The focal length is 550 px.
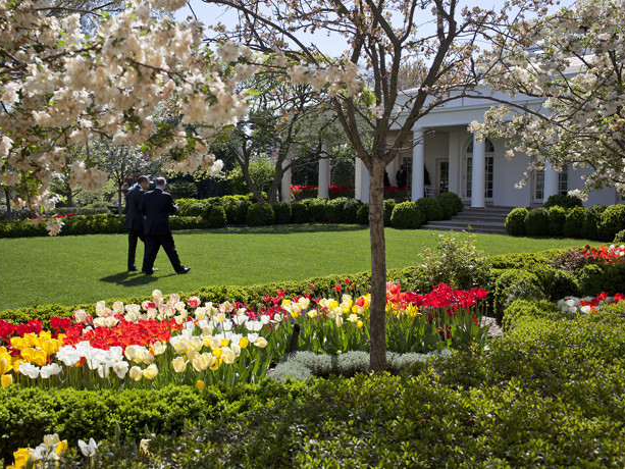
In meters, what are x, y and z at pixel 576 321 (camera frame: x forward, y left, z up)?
(4.44, -2.11, -0.70)

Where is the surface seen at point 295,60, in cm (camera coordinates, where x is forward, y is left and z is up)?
(379, 12, 120)

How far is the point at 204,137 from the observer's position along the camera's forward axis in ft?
7.97

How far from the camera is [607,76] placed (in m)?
6.07

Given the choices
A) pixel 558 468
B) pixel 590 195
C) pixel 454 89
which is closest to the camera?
pixel 558 468

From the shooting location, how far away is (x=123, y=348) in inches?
148

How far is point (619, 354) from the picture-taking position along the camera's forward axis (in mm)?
3471

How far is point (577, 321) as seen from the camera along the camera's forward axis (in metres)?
4.43

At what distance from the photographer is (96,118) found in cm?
252

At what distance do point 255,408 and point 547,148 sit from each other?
598cm

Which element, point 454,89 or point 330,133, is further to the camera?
point 330,133

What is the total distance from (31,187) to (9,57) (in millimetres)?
740

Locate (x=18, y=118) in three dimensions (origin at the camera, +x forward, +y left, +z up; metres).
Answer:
(2.49, 1.35, 0.53)

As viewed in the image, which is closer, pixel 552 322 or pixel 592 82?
pixel 552 322

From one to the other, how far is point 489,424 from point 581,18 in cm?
501

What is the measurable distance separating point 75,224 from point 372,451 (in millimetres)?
16835

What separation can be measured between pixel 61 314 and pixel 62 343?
1794 mm

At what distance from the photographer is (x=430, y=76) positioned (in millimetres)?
4202

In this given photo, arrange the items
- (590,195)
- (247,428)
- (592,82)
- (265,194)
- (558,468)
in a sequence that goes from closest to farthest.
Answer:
(558,468) < (247,428) < (592,82) < (590,195) < (265,194)

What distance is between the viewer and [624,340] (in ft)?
12.0

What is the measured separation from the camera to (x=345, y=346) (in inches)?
182

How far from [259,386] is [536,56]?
4840 mm

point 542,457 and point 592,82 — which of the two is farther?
point 592,82
